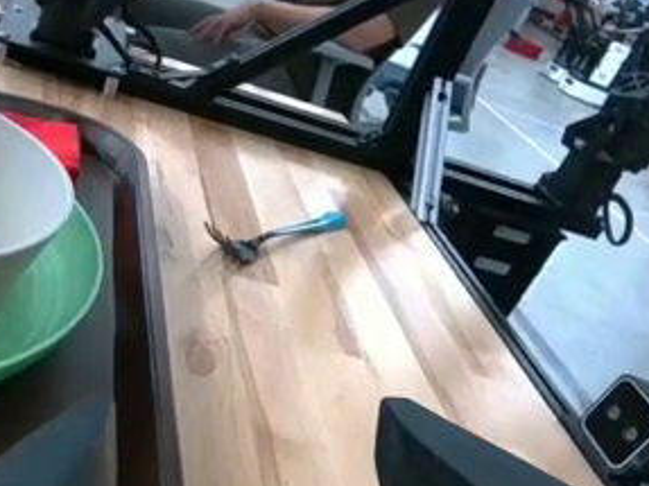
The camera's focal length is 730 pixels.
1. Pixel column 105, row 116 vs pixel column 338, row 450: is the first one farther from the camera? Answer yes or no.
yes
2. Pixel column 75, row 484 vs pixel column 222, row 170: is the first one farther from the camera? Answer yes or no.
no
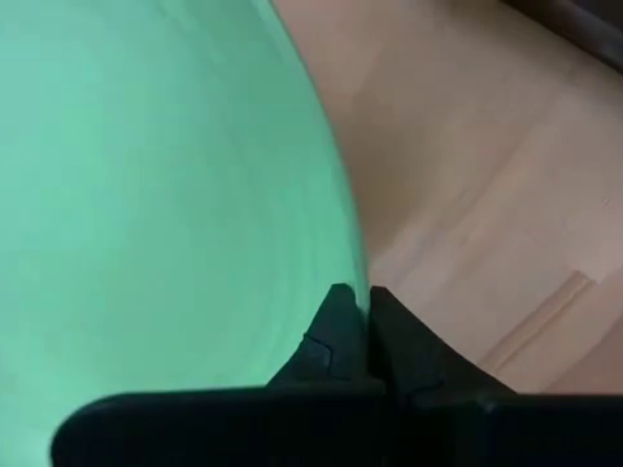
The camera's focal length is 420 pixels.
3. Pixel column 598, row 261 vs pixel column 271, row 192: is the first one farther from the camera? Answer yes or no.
yes
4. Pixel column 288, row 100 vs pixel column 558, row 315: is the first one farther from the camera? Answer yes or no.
no
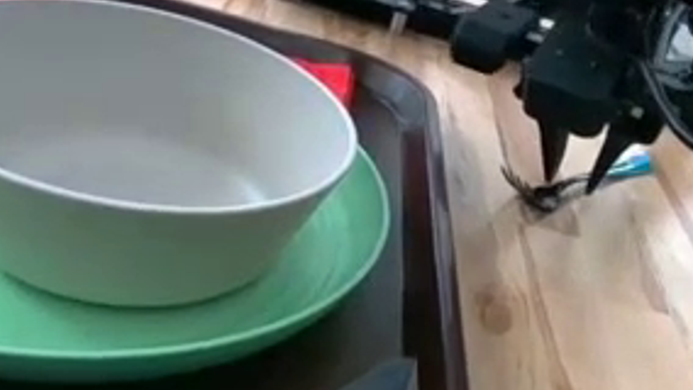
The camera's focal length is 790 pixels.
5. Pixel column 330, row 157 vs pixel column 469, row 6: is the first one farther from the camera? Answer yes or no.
no
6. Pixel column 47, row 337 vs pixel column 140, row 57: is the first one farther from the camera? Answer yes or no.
no
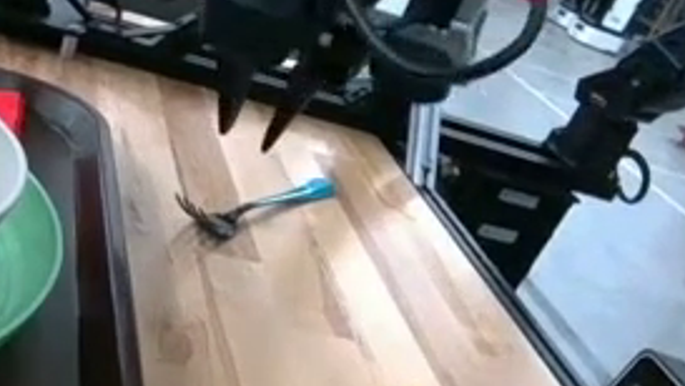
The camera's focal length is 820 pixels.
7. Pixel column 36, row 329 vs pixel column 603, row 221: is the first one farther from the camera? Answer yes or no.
no
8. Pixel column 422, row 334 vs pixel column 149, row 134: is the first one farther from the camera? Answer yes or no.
no
